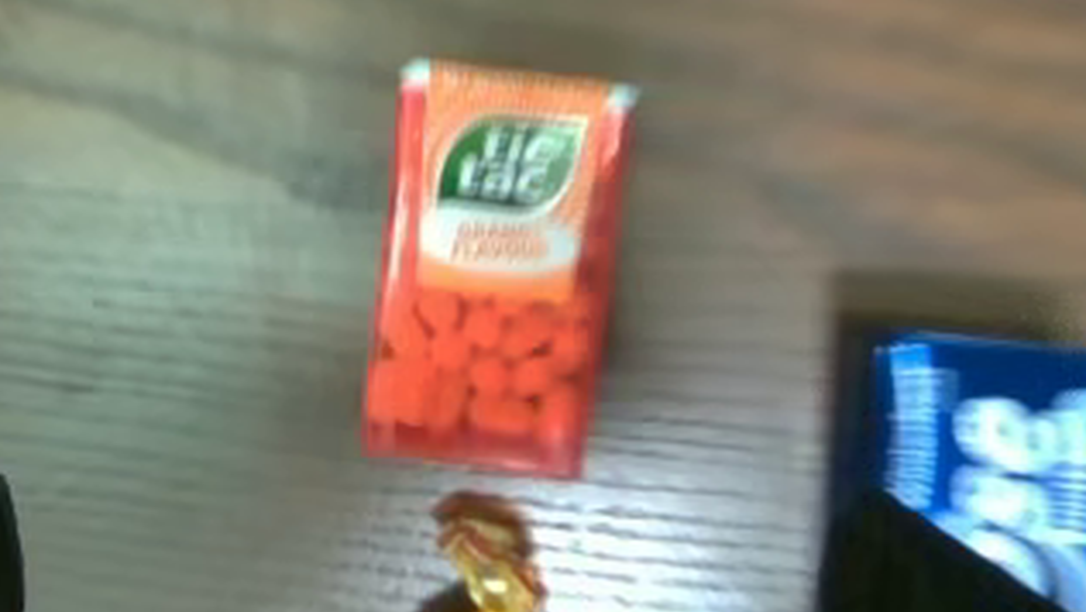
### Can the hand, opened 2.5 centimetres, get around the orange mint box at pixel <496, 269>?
No

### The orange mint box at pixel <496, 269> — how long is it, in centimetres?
Roughly 6.2 centimetres at its longest.

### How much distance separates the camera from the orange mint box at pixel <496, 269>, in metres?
Maybe 0.174 metres.

